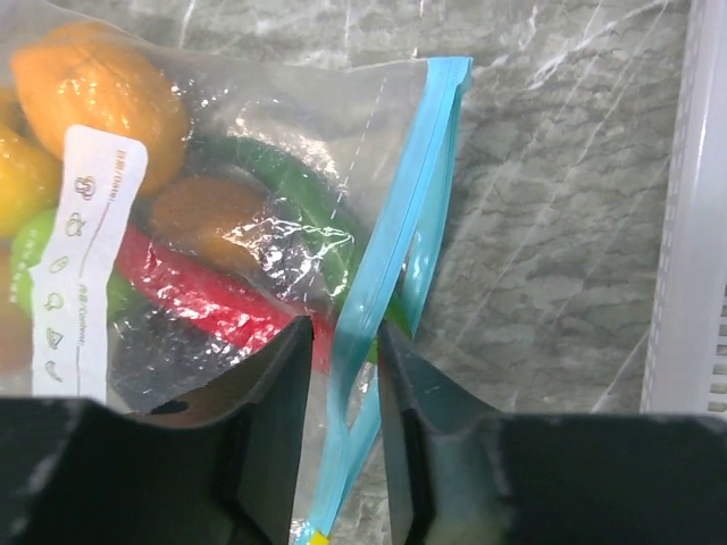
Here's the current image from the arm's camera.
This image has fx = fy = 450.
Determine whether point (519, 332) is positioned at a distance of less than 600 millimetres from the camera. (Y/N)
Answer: Y
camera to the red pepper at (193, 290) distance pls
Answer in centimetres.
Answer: 20.1 centimetres
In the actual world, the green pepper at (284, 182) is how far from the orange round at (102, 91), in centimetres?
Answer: 8.8 centimetres
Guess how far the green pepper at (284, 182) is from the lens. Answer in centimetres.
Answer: 22.8 centimetres
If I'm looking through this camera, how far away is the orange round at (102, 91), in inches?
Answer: 7.4 inches
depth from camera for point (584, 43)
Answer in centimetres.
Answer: 20.4 centimetres
